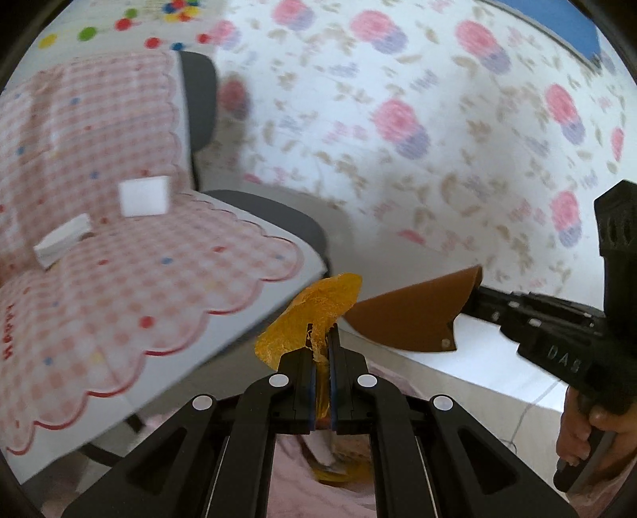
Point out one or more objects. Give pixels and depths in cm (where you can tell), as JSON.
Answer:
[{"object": "white block", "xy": [143, 195], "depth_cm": 35.0}, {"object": "pink checked cloth", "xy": [159, 271], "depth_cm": 25.0}, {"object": "orange peel", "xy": [315, 315], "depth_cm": 10.0}, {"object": "flowered wall sheet", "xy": [438, 120], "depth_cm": 43.1}, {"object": "white carton", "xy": [64, 239]}]

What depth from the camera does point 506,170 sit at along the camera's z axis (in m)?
0.413

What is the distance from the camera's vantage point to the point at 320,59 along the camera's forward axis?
451 millimetres

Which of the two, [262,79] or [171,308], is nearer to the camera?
[171,308]

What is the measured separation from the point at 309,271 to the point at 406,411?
27.1 centimetres

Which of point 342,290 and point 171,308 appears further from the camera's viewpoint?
point 171,308

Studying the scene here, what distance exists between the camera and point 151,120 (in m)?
0.326

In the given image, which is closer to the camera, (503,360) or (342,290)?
(342,290)

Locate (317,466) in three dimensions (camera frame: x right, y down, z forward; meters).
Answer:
(-0.006, 0.350, 0.341)

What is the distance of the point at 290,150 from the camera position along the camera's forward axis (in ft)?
2.016

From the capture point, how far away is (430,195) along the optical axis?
1.727 feet

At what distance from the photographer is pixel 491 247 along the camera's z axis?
20.25 inches

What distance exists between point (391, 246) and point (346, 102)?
39.5 cm

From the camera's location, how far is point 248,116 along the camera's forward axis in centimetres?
60.5

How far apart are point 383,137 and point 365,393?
0.578 meters

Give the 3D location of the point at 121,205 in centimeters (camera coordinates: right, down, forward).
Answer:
(-39.3, -13.0, 35.4)

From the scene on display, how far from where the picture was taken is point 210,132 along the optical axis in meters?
0.454

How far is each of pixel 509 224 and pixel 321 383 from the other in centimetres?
61.7
